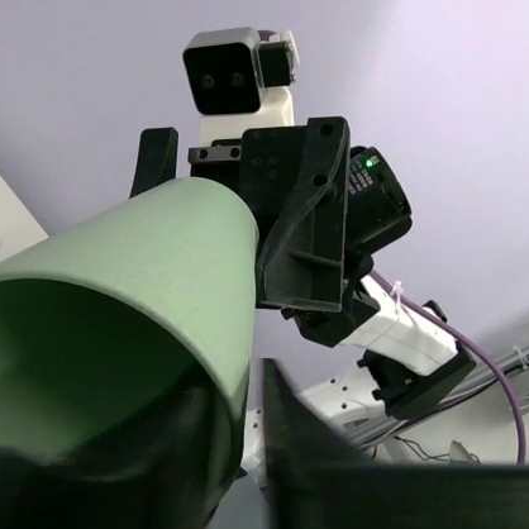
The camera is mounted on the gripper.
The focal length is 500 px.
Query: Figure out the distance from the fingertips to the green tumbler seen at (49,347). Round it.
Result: about 6 centimetres
